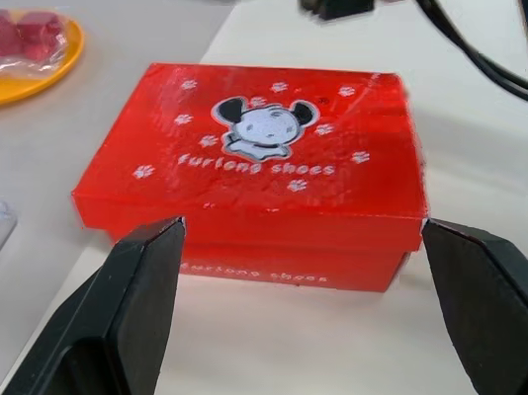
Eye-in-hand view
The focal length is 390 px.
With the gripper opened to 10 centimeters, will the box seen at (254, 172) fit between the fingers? Nope
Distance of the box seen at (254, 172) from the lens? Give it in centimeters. 22.7 centimeters
